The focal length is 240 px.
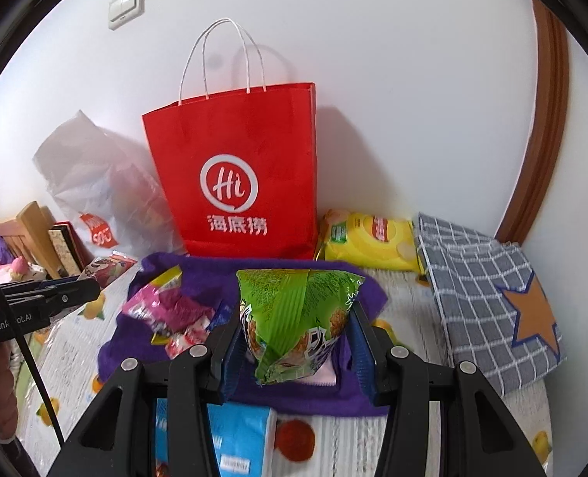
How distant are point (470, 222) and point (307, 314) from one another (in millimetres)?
517

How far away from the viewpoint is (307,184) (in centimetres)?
28.4

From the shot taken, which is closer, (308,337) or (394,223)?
(308,337)

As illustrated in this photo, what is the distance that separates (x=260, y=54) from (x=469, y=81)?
0.344 meters

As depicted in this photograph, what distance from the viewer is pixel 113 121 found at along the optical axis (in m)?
0.345

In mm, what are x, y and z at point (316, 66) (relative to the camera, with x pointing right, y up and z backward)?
(32, 260, -290)

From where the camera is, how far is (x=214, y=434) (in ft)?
0.492

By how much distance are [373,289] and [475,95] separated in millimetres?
382

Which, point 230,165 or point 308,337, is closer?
point 308,337

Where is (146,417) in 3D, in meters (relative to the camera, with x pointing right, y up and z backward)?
(-0.048, -0.057, -0.049)

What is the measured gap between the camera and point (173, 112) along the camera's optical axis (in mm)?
241

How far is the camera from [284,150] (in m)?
0.260

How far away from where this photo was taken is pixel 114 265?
0.171m

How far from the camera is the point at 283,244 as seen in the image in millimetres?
349

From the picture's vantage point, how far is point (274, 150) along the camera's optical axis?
26.2cm

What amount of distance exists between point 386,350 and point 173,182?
1.108 feet

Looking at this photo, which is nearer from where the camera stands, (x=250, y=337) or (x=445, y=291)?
(x=250, y=337)
